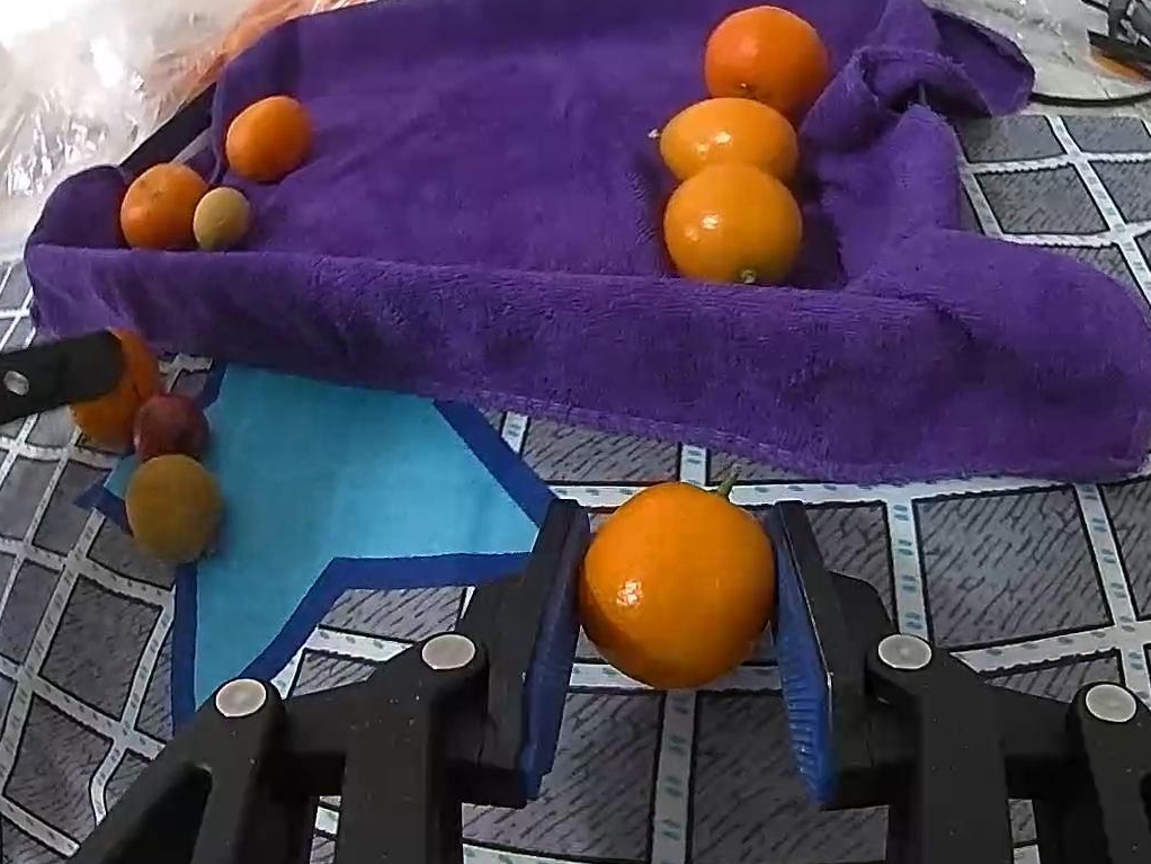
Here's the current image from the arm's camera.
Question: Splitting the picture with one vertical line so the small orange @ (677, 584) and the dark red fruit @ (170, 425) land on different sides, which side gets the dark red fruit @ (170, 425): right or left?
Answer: Left.

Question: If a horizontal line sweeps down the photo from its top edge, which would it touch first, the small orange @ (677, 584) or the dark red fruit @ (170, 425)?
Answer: The dark red fruit.

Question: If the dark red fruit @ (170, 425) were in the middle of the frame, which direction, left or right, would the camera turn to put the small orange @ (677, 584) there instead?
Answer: Right.

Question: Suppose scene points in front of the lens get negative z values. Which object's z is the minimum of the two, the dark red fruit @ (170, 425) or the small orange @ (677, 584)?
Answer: The dark red fruit.

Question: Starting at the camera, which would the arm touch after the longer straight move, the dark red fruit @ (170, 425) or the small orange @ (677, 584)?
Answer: The dark red fruit.

